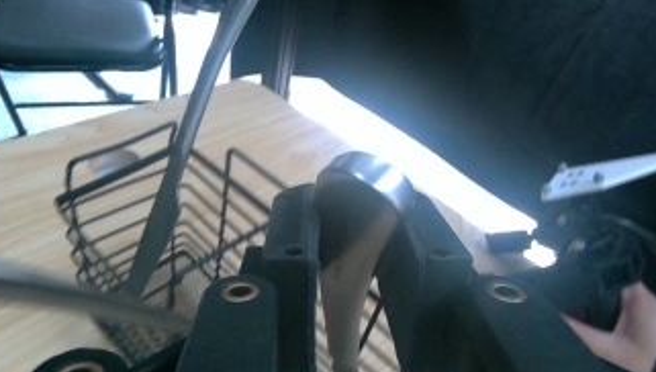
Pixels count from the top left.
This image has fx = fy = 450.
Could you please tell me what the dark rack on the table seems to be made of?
It seems to be made of dark metal wire, possibly with a coating.
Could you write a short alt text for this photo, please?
A black gripper holds a shiny metallic object above a wood-look table with a wire rack.
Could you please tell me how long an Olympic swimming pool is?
50 metres
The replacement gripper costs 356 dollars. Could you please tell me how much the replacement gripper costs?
356 dollars
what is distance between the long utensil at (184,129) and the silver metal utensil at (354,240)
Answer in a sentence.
distance from the long utensil at (184,129) to the silver metal utensil at (354,240) is roughly 0.186 meters
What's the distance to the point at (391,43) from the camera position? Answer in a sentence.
The point at (391,43) is at a depth of 1.387 meters.
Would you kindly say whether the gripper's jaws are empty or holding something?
The jaws are holding a shiny, metallic-looking object.
